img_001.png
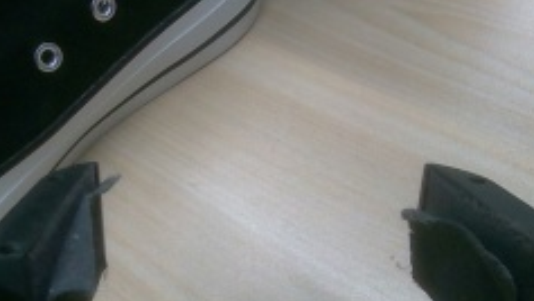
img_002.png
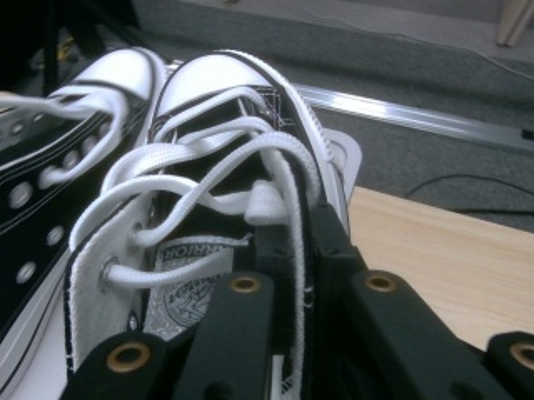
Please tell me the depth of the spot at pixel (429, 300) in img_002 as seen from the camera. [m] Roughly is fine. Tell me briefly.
Its depth is about 0.35 meters.

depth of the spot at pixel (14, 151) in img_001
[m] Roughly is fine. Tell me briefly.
0.14 meters or so.

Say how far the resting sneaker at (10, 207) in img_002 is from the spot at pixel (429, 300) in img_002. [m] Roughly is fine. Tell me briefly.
Somewhere around 0.34 meters.

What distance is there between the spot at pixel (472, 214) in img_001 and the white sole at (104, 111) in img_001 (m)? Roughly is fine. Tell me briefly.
They're about 0.12 meters apart.

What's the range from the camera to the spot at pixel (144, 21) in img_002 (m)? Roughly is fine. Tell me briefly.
Somewhere near 1.62 meters.

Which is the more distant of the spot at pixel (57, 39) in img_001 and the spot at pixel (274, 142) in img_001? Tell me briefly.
The spot at pixel (274, 142) in img_001, by depth.

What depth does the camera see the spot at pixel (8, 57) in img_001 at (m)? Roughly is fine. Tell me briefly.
Roughly 0.13 meters from the viewpoint.

